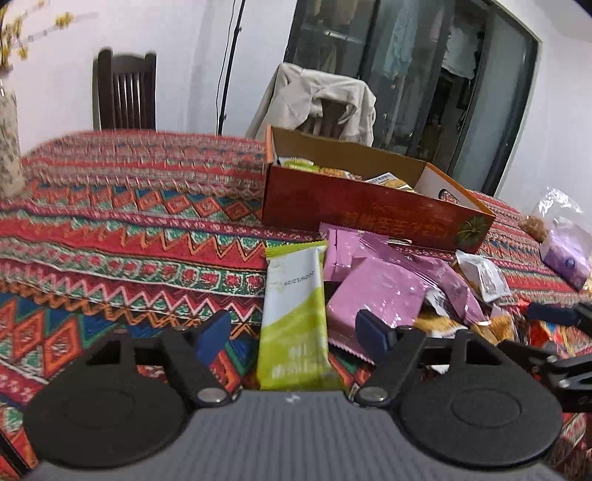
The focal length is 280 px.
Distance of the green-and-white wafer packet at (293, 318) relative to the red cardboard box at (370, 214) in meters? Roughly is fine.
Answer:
They're about 0.2 m apart.
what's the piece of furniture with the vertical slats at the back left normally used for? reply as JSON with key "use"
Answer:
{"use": "sitting on"}
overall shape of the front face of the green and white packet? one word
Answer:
rectangular
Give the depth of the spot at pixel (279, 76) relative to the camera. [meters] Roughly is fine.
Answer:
Roughly 1.1 m from the viewpoint.
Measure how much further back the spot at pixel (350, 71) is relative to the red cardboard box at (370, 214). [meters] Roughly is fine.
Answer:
Around 1.5 m, I think.
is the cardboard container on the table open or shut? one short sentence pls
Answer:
It's open at the top.
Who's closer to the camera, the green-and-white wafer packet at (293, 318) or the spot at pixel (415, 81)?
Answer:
The green-and-white wafer packet at (293, 318) is in front.
